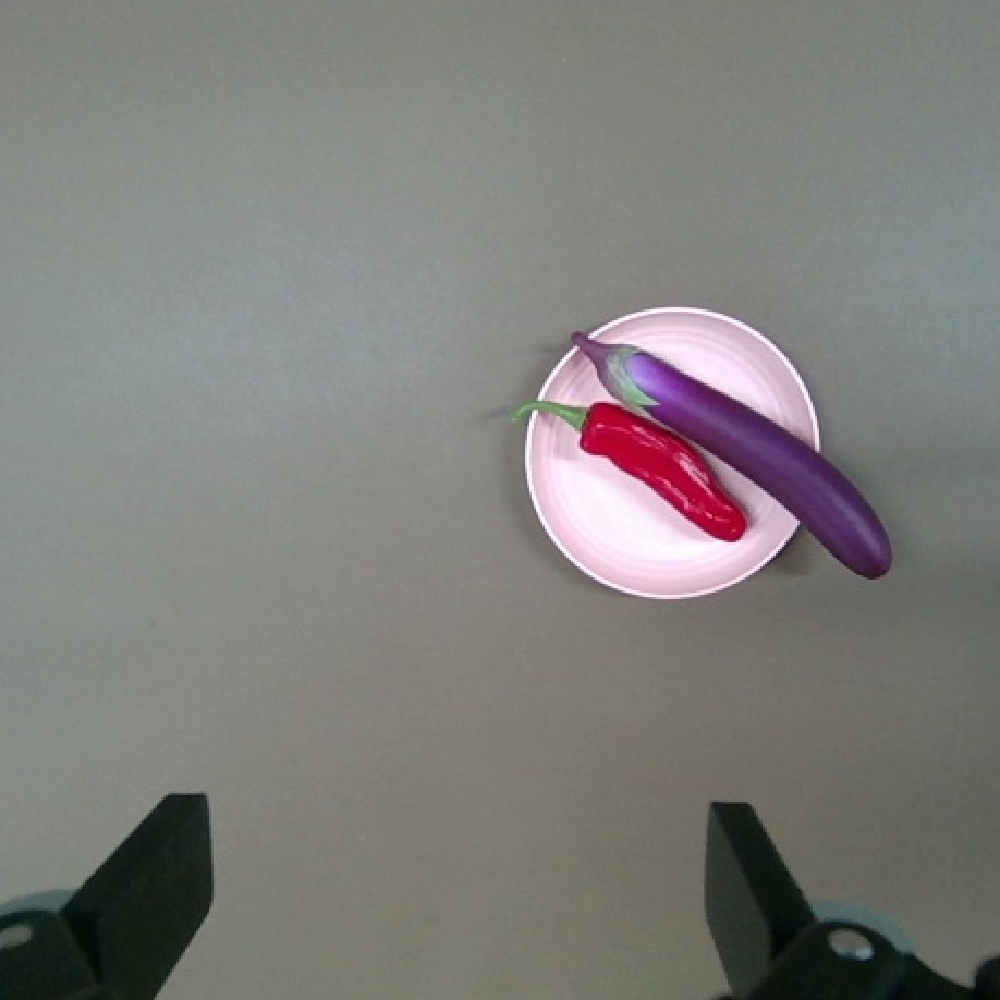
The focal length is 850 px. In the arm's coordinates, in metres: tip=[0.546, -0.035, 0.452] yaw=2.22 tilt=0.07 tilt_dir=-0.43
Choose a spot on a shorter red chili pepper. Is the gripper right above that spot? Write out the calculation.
Shorter red chili pepper: pixel (648, 452)
Where the gripper would land: (539, 540)
Offset right in the picture ≈ 0.075 m
Offset up in the picture ≈ 0.064 m
Picture right, in the arm's axes = (cos(yaw), sin(yaw)) = (cos(2.22), sin(2.22)) = (-0.605, 0.797)
Picture up, in the arm's axes = (-sin(yaw), cos(yaw)) = (-0.797, -0.605)
Move = offset right × picture right + offset up × picture up = 0.075 × (-0.605, 0.797) + 0.064 × (-0.797, -0.605) = (-0.096, 0.021) m
Target = tip + move = (0.546, -0.035) + (-0.096, 0.021) = (0.450, -0.014) m
Distance to move = √((-0.096)² + 0.021²) = 0.098 m
Lined up (within 0.02 m)? 0.098 ≥ 0.02, so no
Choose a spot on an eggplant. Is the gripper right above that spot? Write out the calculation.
Eggplant: pixel (696, 412)
Where the gripper would land: (539, 540)
Offset right in the picture ≈ 0.104 m
Offset up in the picture ≈ 0.088 m
Picture right, in the arm's axes = (cos(yaw), sin(yaw)) = (cos(2.22), sin(2.22)) = (-0.605, 0.797)
Picture up, in the arm's axes = (-sin(yaw), cos(yaw)) = (-0.797, -0.605)
Move = offset right × picture right + offset up × picture up = 0.104 × (-0.605, 0.797) + 0.088 × (-0.797, -0.605) = (-0.133, 0.030) m
Target = tip + move = (0.546, -0.035) + (-0.133, 0.030) = (0.413, -0.005) m
Distance to move = √((-0.133)² + 0.030²) = 0.136 m
Lined up (within 0.02 m)? 0.136 ≥ 0.02, so no
